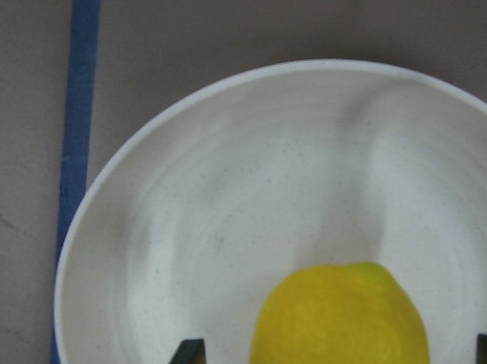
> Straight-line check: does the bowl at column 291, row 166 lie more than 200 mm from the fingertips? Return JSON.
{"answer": false}
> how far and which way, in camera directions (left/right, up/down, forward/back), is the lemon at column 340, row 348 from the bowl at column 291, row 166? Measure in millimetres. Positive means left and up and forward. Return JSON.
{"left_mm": -15, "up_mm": -55, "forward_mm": -41}
